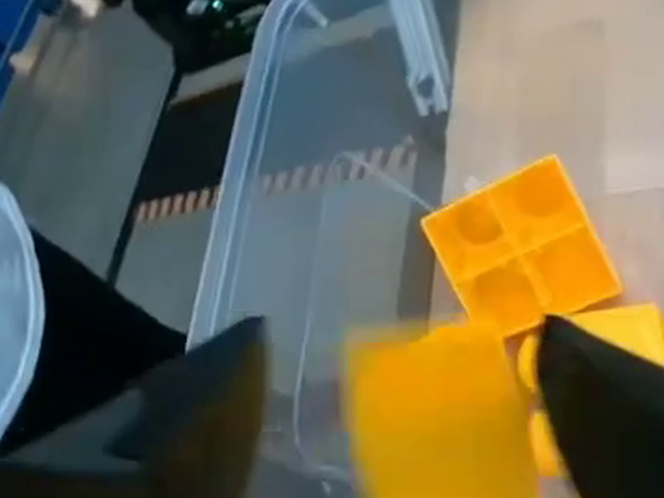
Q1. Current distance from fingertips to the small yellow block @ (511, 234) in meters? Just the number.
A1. 0.163

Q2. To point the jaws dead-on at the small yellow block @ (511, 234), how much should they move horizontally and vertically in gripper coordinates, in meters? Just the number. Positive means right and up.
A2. 0.059, -0.036

